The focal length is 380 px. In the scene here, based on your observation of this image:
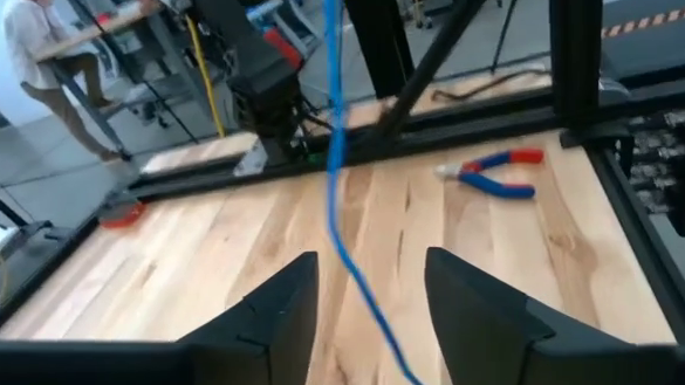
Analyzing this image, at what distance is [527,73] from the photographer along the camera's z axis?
520 millimetres

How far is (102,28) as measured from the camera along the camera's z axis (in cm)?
236.1

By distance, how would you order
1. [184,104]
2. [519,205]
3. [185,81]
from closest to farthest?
1. [519,205]
2. [185,81]
3. [184,104]

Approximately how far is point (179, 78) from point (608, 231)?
327.6cm

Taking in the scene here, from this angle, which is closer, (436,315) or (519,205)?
(436,315)

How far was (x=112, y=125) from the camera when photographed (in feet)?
11.59

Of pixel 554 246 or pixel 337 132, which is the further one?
pixel 337 132

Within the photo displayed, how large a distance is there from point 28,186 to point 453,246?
4.20m

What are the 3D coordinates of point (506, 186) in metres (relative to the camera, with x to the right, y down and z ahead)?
(0.156, -0.005, 0.360)

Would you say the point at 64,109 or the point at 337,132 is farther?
the point at 64,109

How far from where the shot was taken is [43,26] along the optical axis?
2549 mm

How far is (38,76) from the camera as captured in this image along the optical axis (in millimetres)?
2567

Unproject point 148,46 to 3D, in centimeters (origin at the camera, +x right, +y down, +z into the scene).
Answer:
(-149.0, -112.1, 290.4)

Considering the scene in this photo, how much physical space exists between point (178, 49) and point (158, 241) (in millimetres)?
2396

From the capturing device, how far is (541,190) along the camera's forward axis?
0.36 meters

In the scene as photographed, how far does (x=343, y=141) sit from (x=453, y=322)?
44.9 centimetres

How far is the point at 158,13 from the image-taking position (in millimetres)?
2290

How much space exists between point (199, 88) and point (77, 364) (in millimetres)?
2966

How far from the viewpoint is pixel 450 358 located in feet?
0.29

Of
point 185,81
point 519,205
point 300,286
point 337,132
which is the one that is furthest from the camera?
point 185,81

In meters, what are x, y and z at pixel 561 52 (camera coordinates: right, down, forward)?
(0.210, -0.135, 0.365)

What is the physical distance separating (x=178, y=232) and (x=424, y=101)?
397 millimetres

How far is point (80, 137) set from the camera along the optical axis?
2887 millimetres
